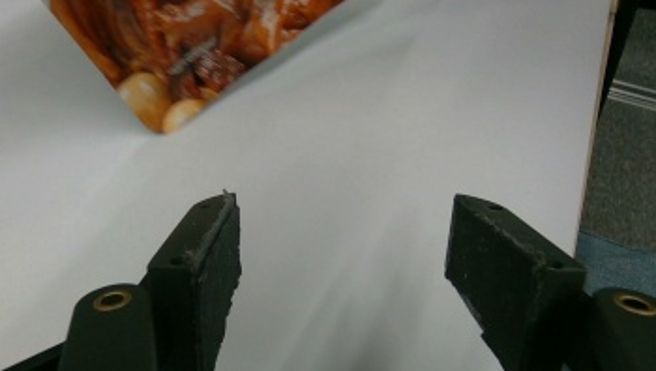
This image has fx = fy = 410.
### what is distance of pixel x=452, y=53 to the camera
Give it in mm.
It's 233 millimetres away.

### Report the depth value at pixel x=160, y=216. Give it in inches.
Around 6.6 inches.

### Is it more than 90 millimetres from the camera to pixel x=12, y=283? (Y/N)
Y

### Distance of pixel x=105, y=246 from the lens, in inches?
I'd say 6.2 inches.

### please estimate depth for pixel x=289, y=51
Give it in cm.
Depth: 23.3 centimetres.

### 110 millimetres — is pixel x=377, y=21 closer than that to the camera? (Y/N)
N

